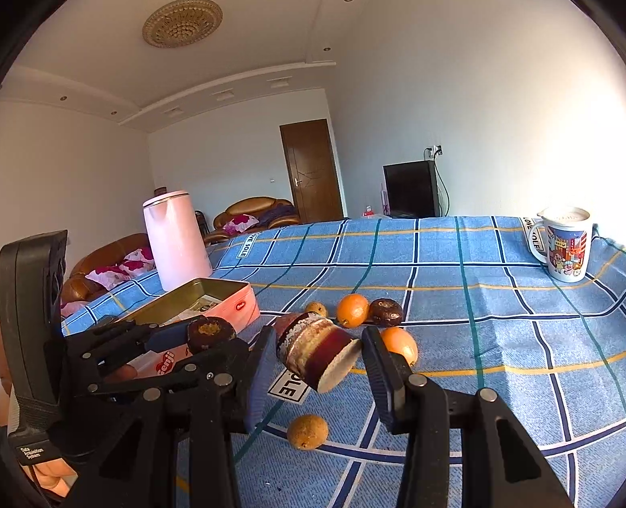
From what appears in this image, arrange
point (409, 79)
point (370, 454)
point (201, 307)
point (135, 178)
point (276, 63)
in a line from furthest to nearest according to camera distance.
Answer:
1. point (135, 178)
2. point (276, 63)
3. point (409, 79)
4. point (201, 307)
5. point (370, 454)

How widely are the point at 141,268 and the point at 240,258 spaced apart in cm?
245.2

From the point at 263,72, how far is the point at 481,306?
406.3 cm

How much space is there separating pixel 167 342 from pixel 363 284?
276 millimetres

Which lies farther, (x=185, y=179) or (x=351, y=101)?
(x=185, y=179)

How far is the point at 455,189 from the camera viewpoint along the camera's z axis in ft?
4.707

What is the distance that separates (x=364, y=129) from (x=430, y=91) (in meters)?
1.486

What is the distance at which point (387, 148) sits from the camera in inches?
91.87

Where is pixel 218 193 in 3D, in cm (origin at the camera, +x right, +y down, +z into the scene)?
(-171.6, -111.5, 418.1)

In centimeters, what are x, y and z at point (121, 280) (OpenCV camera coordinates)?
(-188.5, 22.4, 187.0)

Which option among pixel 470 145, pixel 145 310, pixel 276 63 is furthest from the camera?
pixel 276 63

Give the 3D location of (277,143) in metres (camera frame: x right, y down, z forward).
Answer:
(-0.648, -2.019, 4.168)

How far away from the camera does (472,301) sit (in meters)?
0.246

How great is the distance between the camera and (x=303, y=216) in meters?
4.602

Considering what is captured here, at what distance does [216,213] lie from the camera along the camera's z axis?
167.43 inches

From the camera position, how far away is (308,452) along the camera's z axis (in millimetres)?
125

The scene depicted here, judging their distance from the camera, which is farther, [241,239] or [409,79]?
[409,79]

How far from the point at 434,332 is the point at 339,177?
4.583 metres

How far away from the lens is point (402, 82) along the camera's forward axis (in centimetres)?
164.5

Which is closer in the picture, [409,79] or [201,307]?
[201,307]

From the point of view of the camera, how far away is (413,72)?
56.14 inches

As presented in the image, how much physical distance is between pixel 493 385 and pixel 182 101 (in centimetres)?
459.3

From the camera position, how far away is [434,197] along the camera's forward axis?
146.8cm
